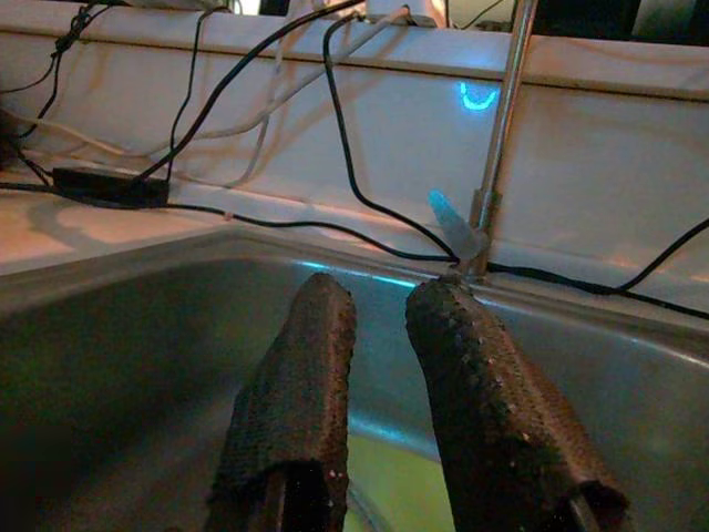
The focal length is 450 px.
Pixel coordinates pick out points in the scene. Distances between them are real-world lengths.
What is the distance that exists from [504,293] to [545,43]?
0.230 m

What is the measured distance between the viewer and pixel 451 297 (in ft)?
0.285

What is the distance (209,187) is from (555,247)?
41.8 centimetres

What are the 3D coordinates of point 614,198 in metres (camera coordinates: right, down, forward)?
(0.259, -0.061, 0.436)

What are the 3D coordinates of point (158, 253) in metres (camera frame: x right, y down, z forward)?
(-0.170, -0.006, 0.386)

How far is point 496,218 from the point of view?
475 mm

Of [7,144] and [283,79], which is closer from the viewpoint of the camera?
[283,79]

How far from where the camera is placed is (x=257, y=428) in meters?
0.060

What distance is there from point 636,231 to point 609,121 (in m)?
0.111

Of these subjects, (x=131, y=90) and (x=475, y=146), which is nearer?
(x=475, y=146)

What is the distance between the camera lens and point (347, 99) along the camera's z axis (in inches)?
19.15

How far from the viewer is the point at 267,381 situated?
0.066m

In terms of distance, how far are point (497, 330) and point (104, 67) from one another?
66.6 centimetres

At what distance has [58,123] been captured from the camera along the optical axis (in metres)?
0.617

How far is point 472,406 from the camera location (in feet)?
0.220

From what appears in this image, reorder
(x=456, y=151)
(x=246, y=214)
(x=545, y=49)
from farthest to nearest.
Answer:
(x=246, y=214) → (x=456, y=151) → (x=545, y=49)

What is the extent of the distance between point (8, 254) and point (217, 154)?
275mm

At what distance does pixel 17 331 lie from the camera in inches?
9.99

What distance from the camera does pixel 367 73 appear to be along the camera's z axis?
47.5 centimetres

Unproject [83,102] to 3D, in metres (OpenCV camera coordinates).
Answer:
(-0.368, -0.215, 0.600)

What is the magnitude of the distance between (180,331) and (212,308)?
3.6 centimetres

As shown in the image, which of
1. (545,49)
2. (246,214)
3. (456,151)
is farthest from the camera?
(246,214)

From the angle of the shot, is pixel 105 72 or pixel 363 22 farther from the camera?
pixel 105 72
